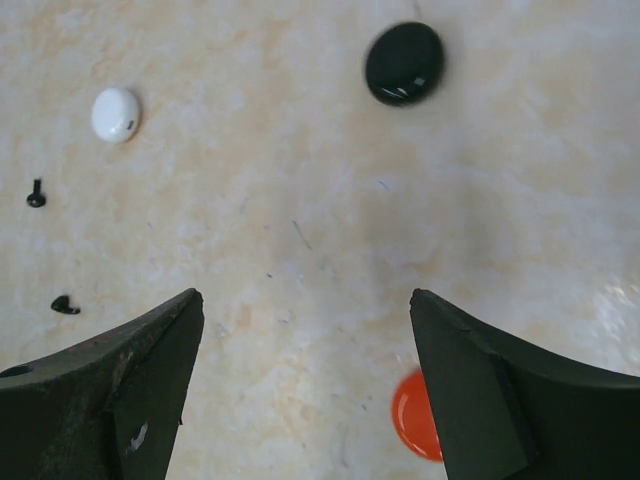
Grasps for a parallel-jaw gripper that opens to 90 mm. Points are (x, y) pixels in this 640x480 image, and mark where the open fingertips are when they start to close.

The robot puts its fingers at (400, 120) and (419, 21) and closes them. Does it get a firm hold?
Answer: Yes

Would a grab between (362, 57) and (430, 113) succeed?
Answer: Yes

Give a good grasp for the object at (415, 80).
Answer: [[357, 103], [459, 35]]

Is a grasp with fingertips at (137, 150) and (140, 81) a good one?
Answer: No

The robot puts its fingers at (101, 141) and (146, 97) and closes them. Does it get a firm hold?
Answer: Yes

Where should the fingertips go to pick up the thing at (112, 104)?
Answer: [[111, 154], [133, 79]]

